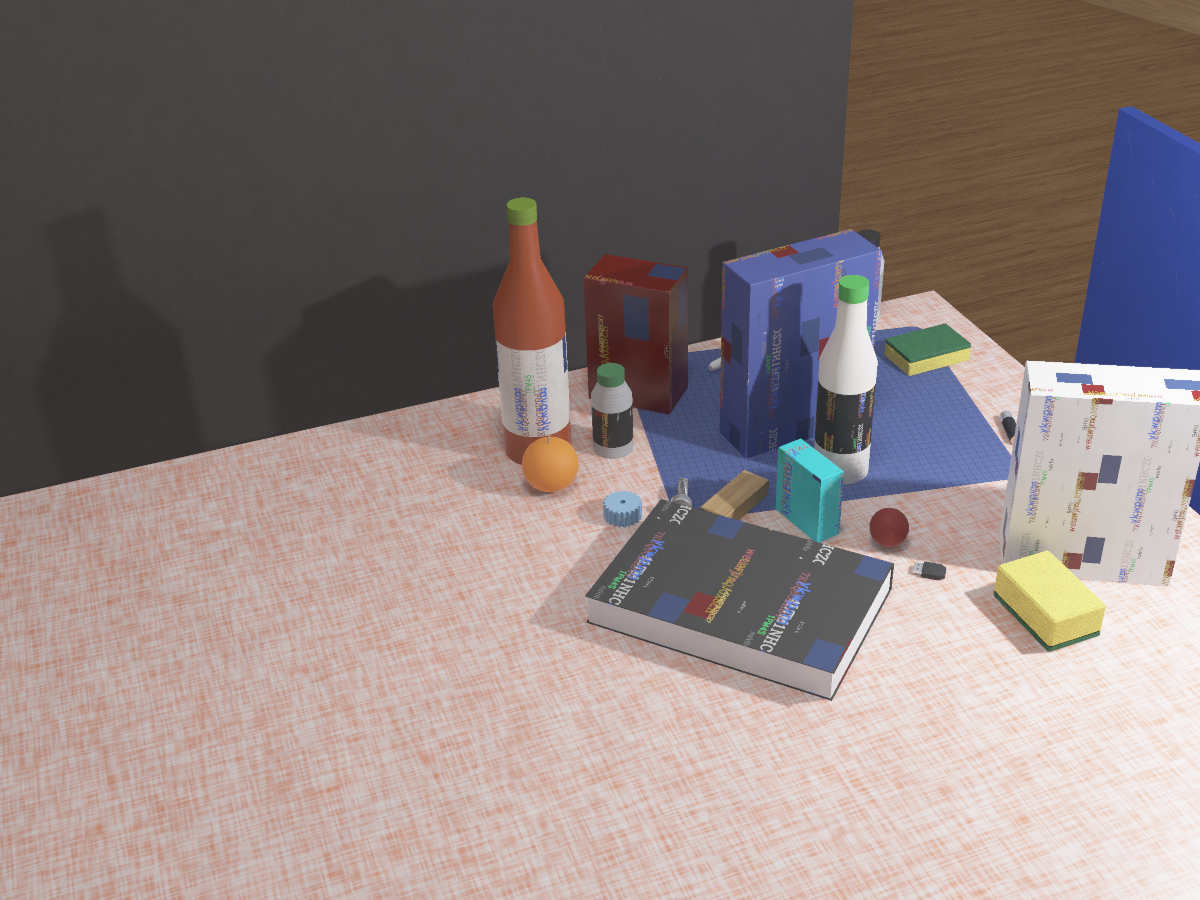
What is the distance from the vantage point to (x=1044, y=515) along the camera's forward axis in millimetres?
1421

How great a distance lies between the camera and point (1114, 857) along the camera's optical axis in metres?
1.178

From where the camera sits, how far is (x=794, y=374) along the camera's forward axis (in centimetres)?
161.1

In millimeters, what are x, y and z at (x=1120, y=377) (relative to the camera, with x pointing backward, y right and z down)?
(-1367, 481, -67)

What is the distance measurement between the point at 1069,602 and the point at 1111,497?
110mm

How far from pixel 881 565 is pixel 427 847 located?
1.692 ft

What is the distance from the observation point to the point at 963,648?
138.2cm

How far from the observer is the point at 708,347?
6.054 ft

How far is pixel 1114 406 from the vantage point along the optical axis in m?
1.342

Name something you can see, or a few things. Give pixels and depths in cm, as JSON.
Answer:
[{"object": "bottle", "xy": [612, 413], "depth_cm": 161.9}]

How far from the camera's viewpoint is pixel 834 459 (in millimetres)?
1584

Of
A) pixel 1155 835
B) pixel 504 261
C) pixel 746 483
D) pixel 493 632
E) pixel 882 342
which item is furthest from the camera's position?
pixel 504 261

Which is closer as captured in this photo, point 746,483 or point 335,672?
point 335,672

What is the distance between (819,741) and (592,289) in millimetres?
609

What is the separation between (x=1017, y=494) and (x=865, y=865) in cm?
41.5

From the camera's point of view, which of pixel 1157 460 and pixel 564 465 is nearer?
pixel 1157 460

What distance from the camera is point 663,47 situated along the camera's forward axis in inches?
76.21

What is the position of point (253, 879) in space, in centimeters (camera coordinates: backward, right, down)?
(-118.8, -27.8, 34.5)
